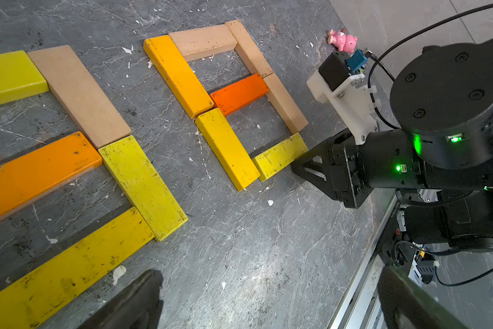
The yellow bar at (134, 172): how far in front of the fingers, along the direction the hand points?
107 mm
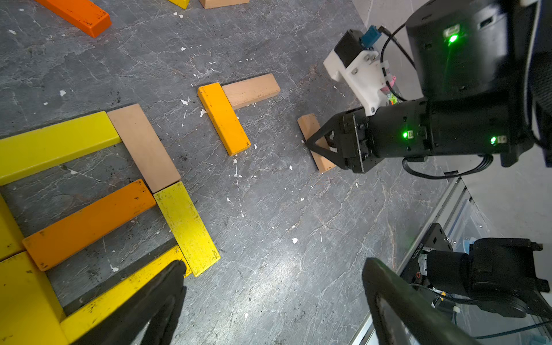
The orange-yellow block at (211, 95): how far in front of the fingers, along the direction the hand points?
196 mm
